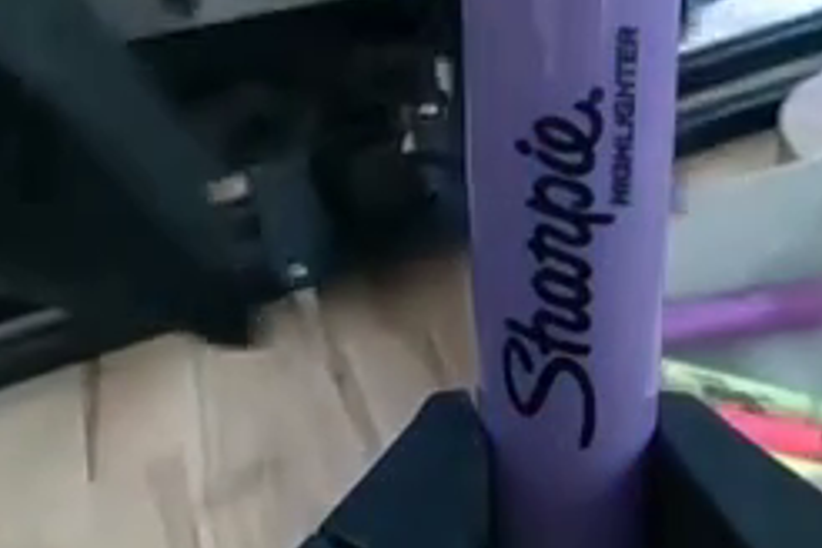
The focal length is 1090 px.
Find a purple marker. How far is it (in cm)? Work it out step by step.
Location: (566, 215)
Opposite edges: (472, 250), (666, 250)
Apparent size = 666 - 472 = 194 px
True size ≈ 1.6 cm
Depth = focal length × true size / apparent size = 1090 × 1.6 / 194 = 9.0 cm
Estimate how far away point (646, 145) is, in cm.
8.3
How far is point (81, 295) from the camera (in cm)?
14.3
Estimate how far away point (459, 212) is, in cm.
57.7
